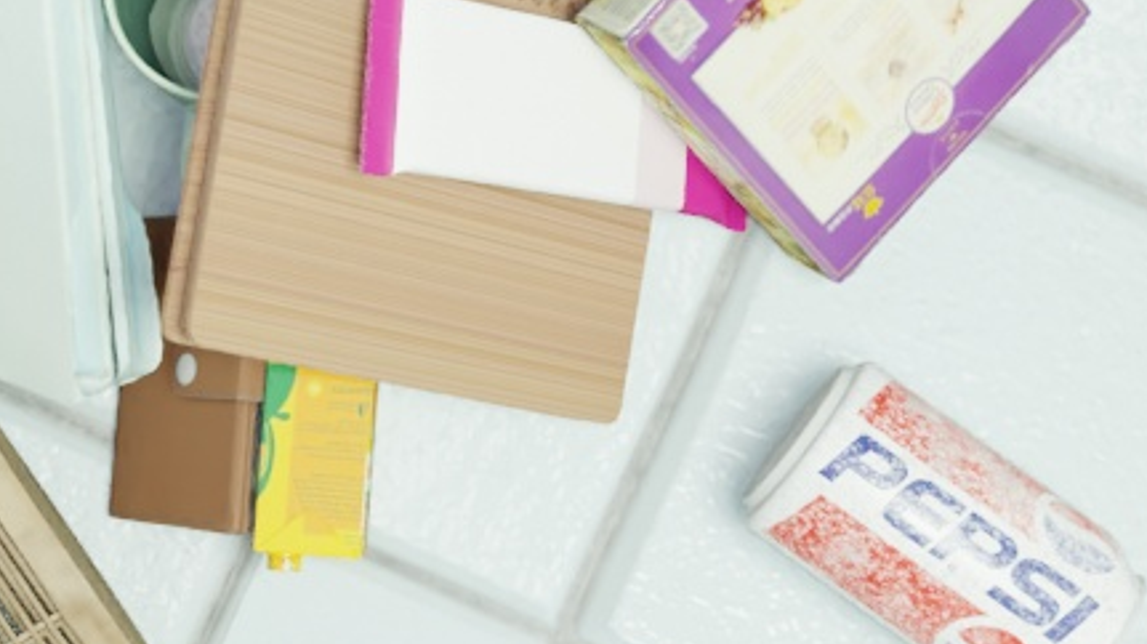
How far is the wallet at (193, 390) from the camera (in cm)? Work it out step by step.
Opposite edges: (173, 218), (143, 522)
Real span ~ 11.7 cm
Span in the image = sqrt((173 - 143)**2 + (522 - 218)**2) = 305 px
Focal length ~ 2440 px
Depth = focal length * real span / span in the image = 2440 * 11.7 / 305 = 93.6 cm
